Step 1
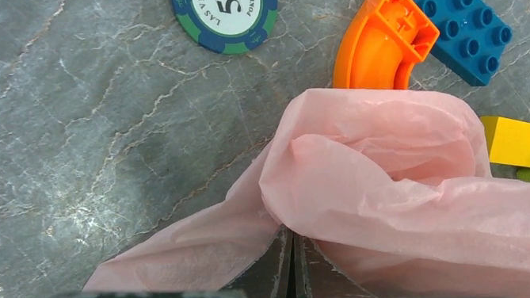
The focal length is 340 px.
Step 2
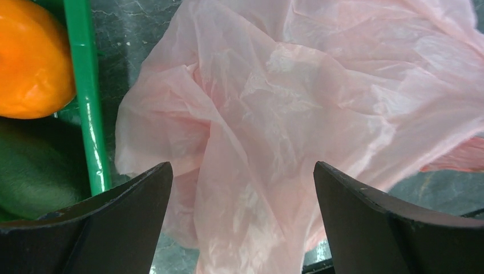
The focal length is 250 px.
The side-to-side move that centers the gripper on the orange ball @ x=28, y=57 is 129 millimetres to the left.
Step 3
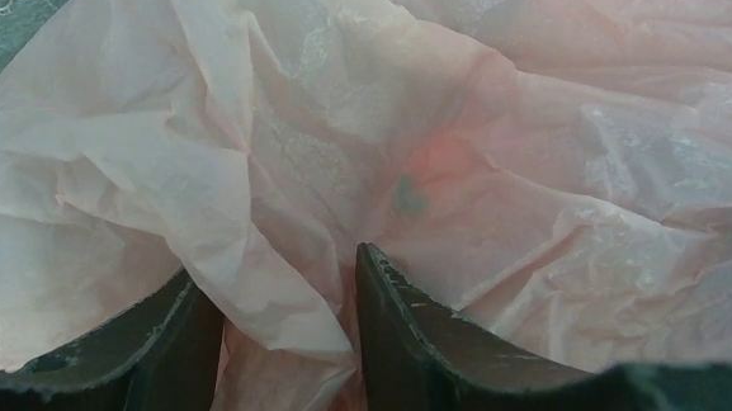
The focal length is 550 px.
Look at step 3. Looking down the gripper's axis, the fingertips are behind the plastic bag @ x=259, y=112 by 15 millimetres.
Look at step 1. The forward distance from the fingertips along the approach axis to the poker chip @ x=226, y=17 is 51 millimetres.
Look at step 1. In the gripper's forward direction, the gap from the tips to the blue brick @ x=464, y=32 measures 82 millimetres.
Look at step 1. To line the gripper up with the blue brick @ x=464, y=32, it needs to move 83 millimetres to the right.
